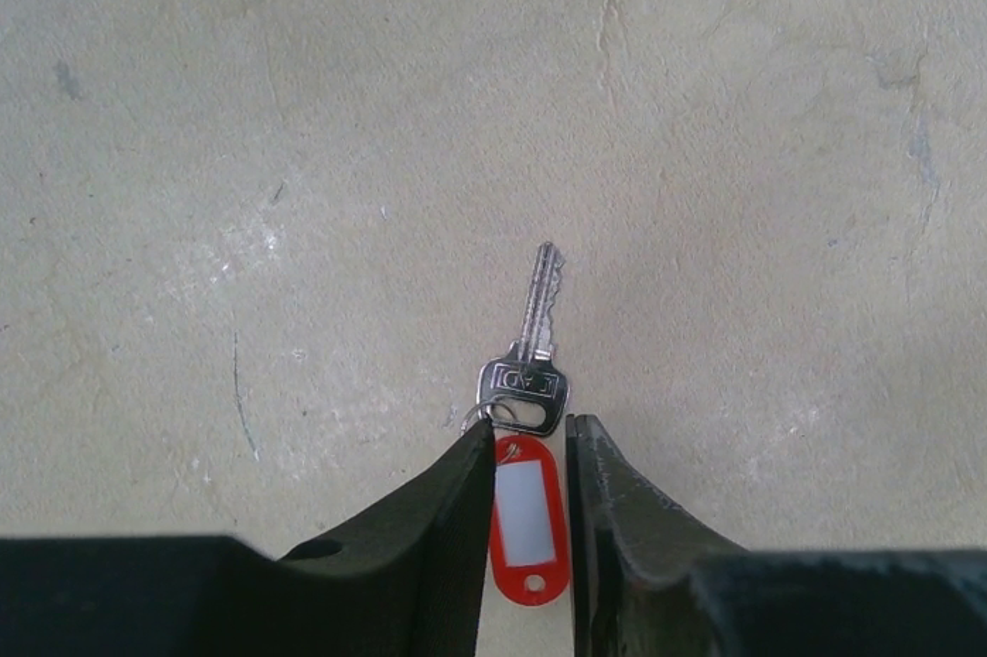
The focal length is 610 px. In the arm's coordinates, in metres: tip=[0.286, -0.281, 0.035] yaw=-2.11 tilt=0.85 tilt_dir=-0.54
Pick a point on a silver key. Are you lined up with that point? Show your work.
Silver key: at (535, 325)
Spot straight below the gripper: (540, 414)
Gap right in the image: about -0.002 m
Gap up in the image: about 0.025 m
Image right, in the arm's axes = (cos(yaw), sin(yaw)) = (cos(-2.11), sin(-2.11)) = (-0.513, -0.858)
Image up, in the arm's axes = (-sin(yaw), cos(yaw)) = (0.858, -0.513)
Move = gap right * image right + gap up * image up = -0.002 * (-0.513, -0.858) + 0.025 * (0.858, -0.513) = (0.022, -0.011) m
New position = tip + move = (0.286, -0.281) + (0.022, -0.011) = (0.308, -0.292) m
Length of the move = sqrt(0.022^2 + (-0.011)^2) = 0.025 m
Lined up (within 0.02 m)? 0.025 >= 0.02, so no
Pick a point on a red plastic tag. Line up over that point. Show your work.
Red plastic tag: at (528, 512)
Spot straight below the gripper: (540, 414)
Gap right in the image: about -0.003 m
Gap up in the image: about -0.025 m
Image right, in the arm's axes = (cos(yaw), sin(yaw)) = (cos(-2.11), sin(-2.11)) = (-0.513, -0.858)
Image up, in the arm's axes = (-sin(yaw), cos(yaw)) = (0.858, -0.513)
Move = gap right * image right + gap up * image up = -0.003 * (-0.513, -0.858) + (-0.025) * (0.858, -0.513) = (-0.020, 0.015) m
New position = tip + move = (0.286, -0.281) + (-0.020, 0.015) = (0.266, -0.266) m
Length of the move = sqrt((-0.020)^2 + 0.015^2) = 0.025 m
Lined up before the move (within 0.02 m)? 0.025 >= 0.02, so no
